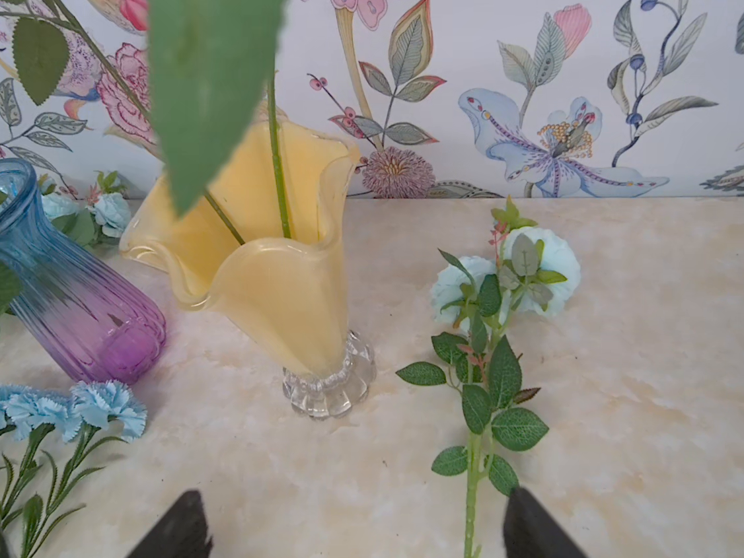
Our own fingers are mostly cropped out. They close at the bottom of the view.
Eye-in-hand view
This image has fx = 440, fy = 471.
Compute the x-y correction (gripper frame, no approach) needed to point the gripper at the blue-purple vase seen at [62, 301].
left 26.6 cm / down 11.6 cm
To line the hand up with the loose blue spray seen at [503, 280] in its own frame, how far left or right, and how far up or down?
right 13.4 cm / down 10.1 cm
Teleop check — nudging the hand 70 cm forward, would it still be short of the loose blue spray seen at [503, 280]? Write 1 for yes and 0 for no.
0
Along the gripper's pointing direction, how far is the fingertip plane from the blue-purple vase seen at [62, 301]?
28.2 cm
